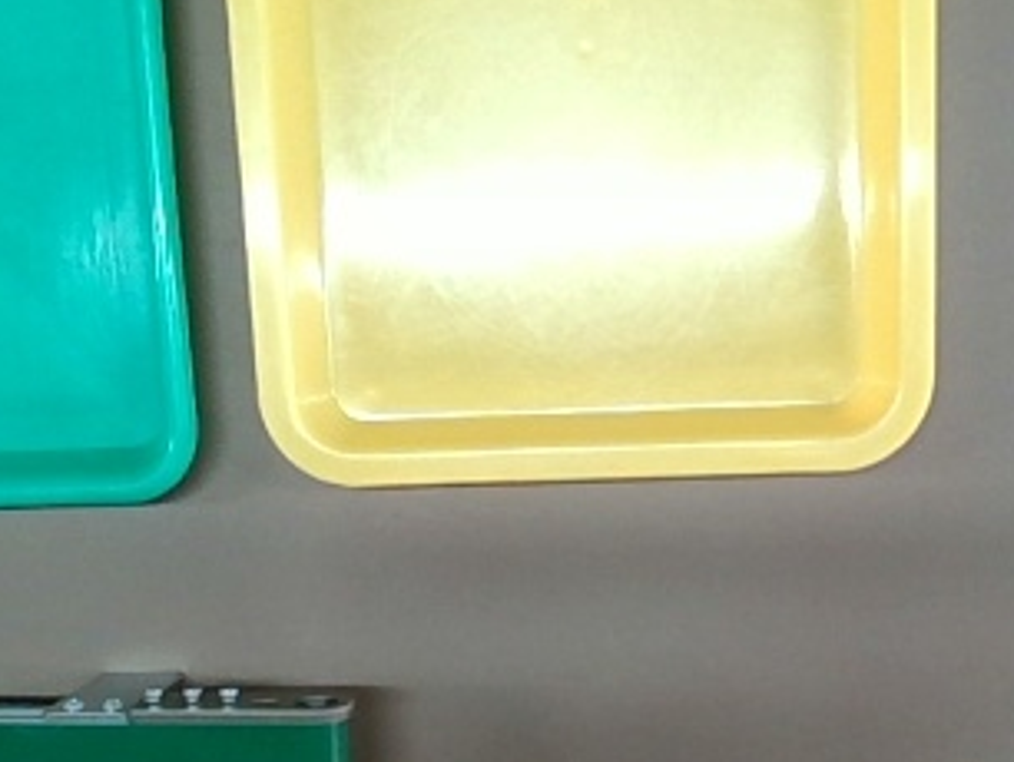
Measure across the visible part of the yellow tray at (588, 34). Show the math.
Real size ≈ 26.4 cm
Edge pixels: (240, 127), (932, 127)
Size in the image = 932 - 240 = 692 px
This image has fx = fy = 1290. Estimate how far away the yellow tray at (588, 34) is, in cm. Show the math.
Distance from the camera = focal length * real size / size in the image = 1290 * 26.4 / 692 = 49.2 cm
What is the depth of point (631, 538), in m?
0.534
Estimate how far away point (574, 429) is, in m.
0.522
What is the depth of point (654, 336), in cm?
52.2
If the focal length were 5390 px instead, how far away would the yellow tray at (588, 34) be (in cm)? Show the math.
Distance from the camera = focal length * real size / size in the image = 5390 * 26.4 / 692 = 205.6 cm
